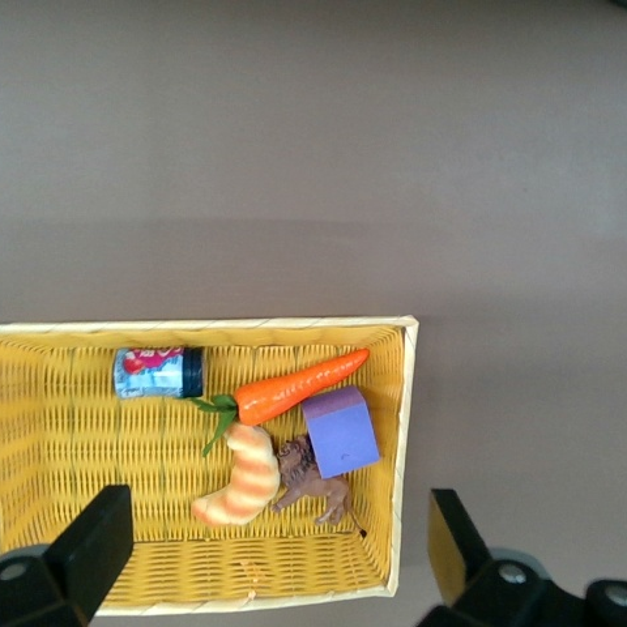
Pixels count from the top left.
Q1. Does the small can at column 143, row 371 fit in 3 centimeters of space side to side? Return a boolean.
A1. false

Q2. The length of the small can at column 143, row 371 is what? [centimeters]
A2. 7.7 centimeters

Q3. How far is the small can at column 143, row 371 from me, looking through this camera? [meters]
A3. 0.456 meters

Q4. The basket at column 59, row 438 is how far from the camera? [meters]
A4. 0.506 meters

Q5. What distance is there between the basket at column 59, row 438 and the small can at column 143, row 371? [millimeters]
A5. 135 millimeters

